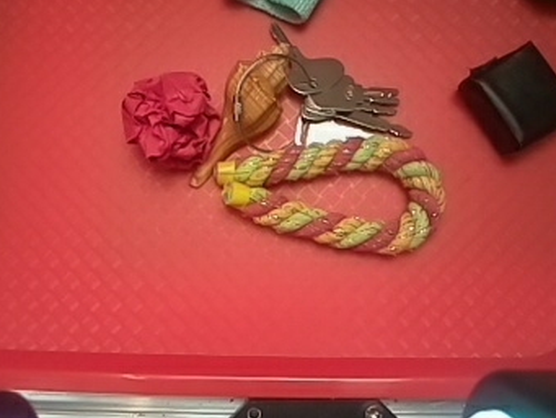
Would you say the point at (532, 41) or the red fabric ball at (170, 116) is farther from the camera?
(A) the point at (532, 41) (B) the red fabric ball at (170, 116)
(A) the point at (532, 41)
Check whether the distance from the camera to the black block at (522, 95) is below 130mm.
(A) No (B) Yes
(A) No
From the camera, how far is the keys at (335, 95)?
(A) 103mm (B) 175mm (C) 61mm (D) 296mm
(D) 296mm
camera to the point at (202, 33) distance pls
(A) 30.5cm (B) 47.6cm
(A) 30.5cm
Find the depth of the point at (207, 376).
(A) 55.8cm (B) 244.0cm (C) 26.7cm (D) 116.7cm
(C) 26.7cm
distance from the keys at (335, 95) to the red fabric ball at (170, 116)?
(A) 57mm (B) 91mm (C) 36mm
(B) 91mm
